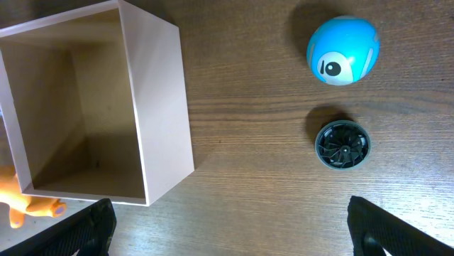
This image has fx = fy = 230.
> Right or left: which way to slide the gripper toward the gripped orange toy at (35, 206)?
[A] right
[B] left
[B] left
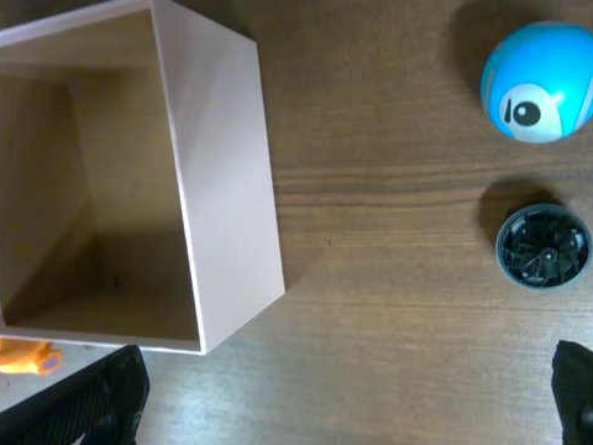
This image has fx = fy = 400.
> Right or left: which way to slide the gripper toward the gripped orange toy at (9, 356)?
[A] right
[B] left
[B] left
